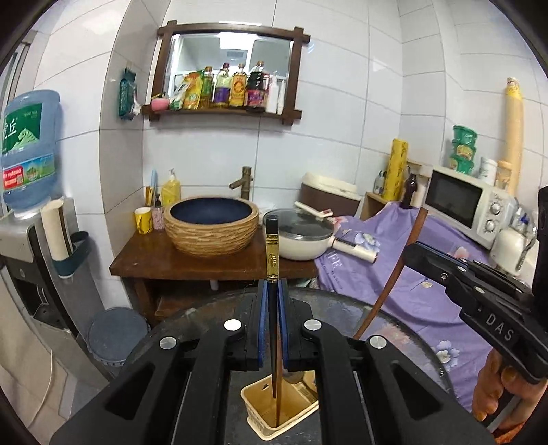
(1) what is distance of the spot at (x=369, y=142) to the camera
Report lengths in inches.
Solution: 43.1
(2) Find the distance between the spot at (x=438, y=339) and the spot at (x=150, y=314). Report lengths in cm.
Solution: 114.8
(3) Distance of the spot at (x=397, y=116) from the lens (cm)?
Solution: 104.8
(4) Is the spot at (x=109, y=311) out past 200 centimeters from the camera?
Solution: nope
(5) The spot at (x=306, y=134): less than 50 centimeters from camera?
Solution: nope
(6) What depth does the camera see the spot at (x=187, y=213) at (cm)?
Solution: 89.0
